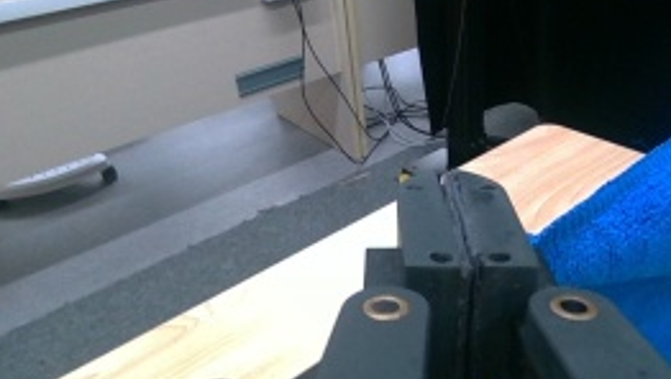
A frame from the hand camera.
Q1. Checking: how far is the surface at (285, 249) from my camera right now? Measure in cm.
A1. 151.3

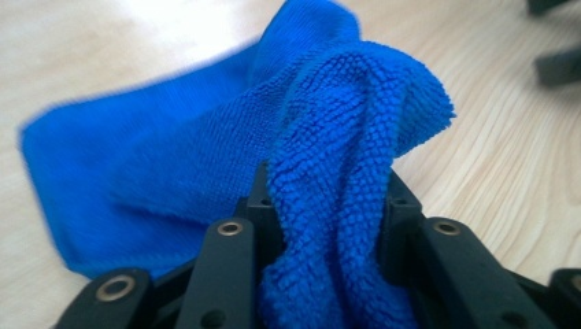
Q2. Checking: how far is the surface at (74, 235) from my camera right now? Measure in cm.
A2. 10.2

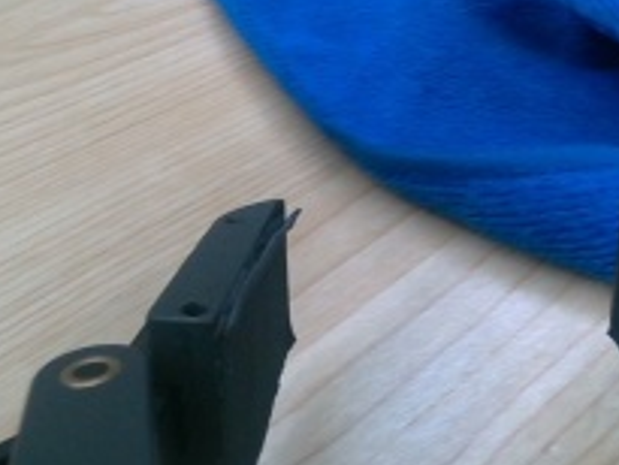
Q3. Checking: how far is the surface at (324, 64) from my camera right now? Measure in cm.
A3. 16.8

